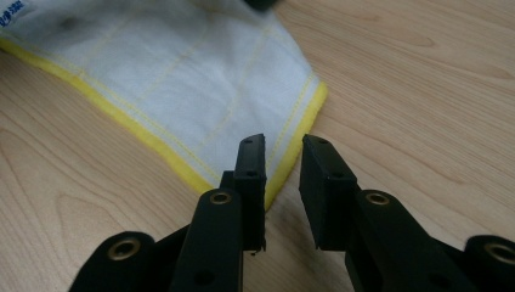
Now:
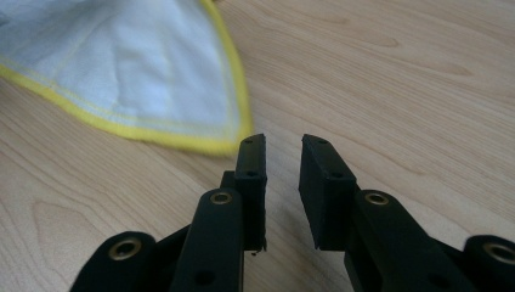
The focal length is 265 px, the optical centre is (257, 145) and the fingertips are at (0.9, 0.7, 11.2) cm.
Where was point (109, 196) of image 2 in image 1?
[134, 193]
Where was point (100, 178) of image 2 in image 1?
[124, 173]
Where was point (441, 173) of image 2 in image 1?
[483, 183]
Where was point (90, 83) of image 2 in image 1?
[119, 74]
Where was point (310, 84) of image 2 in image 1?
[341, 83]
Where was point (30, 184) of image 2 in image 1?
[54, 176]
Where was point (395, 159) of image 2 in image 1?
[433, 166]
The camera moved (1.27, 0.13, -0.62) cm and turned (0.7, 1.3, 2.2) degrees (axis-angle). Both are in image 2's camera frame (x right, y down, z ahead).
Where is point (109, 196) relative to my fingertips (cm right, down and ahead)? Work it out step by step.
Match in image 1: (134, 193)
Lens distortion: small
Corrected for the turn = (134, 193) rotated by (-0.7, -1.3, -2.2) degrees = (128, 202)
Shift in x = 128 − 109 = 19 px
Pixels from centre = 128 − 257 = -129 px
Depth = (focal length × move right − pixels from centre × move ahead) ÷ shift = (265 × 1.27 − (-129) × (-0.62)) ÷ 19 = (336.55 − 79.98) ÷ 19 = 256.57 ÷ 19 = 13.5 cm
Right of the camera = (x − centre x) × depth ÷ focal length = (109 − 257) × 13.5 ÷ 265 = -7.5 cm
Down from the camera = (y − centre y) × depth ÷ focal length = (196 − 145) × 13.5 ÷ 265 = 2.6 cm
Offset = (right, down, depth) − fingertips = (-7.5, 2.6, 13.5) − (0.9, 0.7, 11.2) = (-8.4, 1.9, 2.3) cm
Between the fingers? no
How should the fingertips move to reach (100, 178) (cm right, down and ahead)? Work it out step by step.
Match in image 1: (124, 173)
Lens distortion: small, but there's too little parallax to triangulate reliably
Depth by eye ≈ 13.6 cm
Right of the camera = (x − centre x) × depth ÷ focal length = (100 − 257) × 13.6 ÷ 265 = -8.1 cm
Down from the camera = (y − centre y) × depth ÷ focal length = (178 − 145) × 13.6 ÷ 265 = 1.7 cm
Offset = (right, down, depth) − fingertips = (-8.1, 1.7, 13.6) − (0.9, 0.7, 11.2) = (-9.0, 1.0, 2.4) cm
Between the fingers? no
